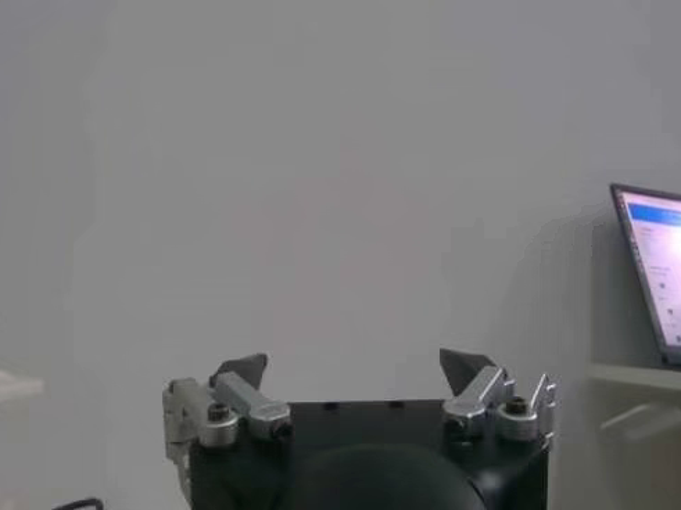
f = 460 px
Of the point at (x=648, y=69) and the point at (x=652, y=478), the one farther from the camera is the point at (x=648, y=69).
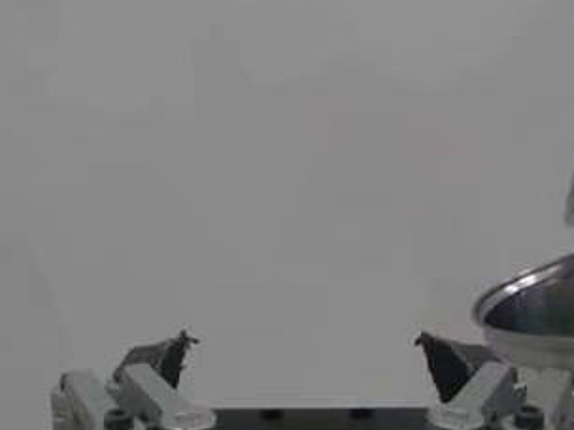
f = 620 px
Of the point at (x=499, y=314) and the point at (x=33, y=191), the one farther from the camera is the point at (x=33, y=191).
